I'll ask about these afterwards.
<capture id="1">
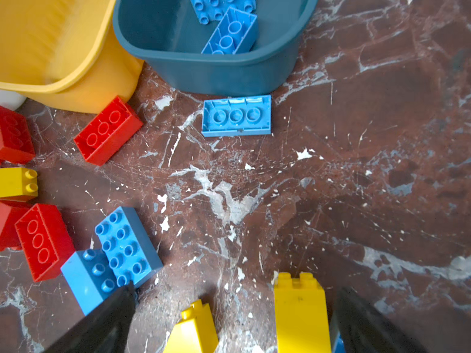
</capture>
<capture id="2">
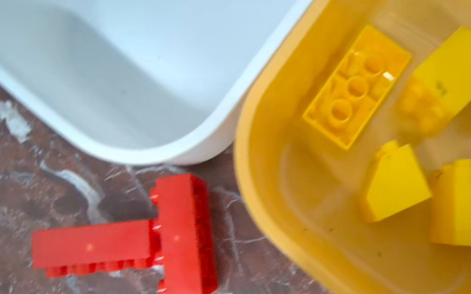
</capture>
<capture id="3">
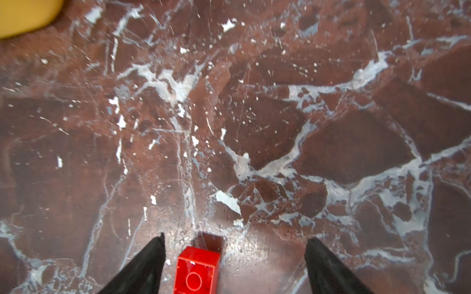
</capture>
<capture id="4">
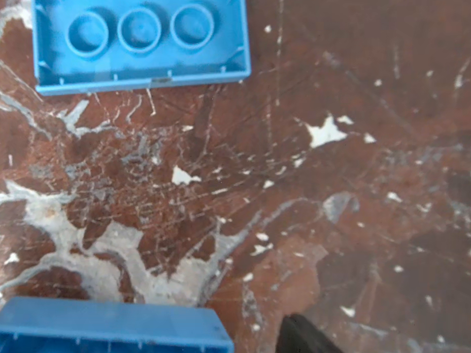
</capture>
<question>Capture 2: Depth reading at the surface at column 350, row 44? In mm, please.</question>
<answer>198mm</answer>
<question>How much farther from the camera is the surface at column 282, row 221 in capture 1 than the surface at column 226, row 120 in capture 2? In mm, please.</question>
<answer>27mm</answer>
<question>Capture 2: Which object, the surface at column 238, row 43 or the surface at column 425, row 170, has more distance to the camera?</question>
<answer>the surface at column 238, row 43</answer>
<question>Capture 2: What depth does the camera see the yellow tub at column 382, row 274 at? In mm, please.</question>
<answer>169mm</answer>
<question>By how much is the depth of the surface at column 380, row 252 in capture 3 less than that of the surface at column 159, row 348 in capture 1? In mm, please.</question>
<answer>28mm</answer>
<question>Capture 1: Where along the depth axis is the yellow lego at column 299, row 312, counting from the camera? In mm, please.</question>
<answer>130mm</answer>
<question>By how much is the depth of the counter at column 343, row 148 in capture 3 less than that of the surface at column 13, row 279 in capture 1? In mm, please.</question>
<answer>65mm</answer>
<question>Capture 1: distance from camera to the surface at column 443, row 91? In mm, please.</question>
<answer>171mm</answer>
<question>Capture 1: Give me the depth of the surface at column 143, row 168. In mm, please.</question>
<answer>213mm</answer>
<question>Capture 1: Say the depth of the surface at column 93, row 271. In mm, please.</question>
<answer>170mm</answer>
